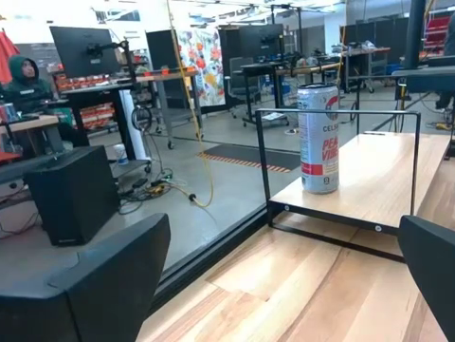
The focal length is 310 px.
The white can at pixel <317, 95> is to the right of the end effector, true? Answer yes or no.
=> yes
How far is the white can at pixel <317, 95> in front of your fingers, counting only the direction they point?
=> 32.4 centimeters from the fingertips.
